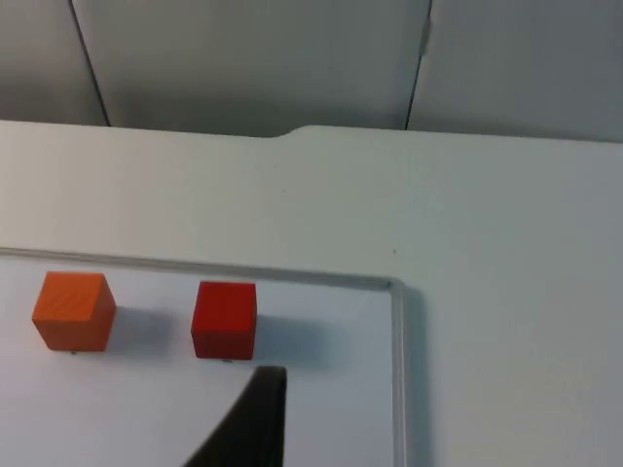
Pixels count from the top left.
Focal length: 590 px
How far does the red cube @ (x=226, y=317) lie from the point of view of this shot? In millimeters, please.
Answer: Approximately 497 mm.
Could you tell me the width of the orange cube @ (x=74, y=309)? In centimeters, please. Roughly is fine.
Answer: Around 7 cm across.
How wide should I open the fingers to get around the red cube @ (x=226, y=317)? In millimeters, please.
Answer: 53 mm, roughly.
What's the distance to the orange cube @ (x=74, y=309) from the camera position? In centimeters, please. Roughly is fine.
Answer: The depth is 50 cm.
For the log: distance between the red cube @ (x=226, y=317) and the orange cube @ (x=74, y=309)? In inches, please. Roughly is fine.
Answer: The distance is about 5 in.
